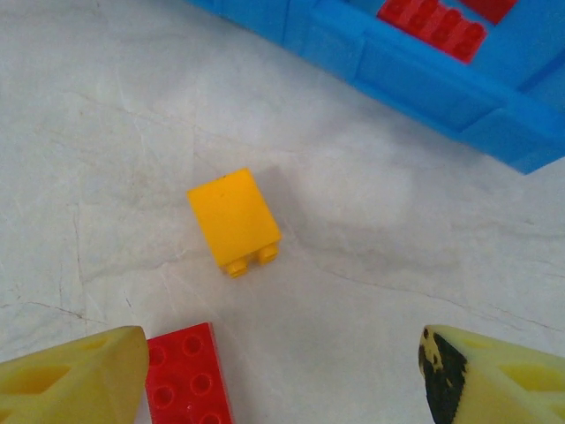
Q1. If the right side of the image is trimmed away right up to the gripper, is the long red brick at pixel x=185, y=375 removed?
A1. no

Q2. If you cropped rows off the top of the photo one at a time, which of the long red brick at pixel x=185, y=375 or the yellow brick at pixel x=234, y=216 would disappear first?
A2. the yellow brick

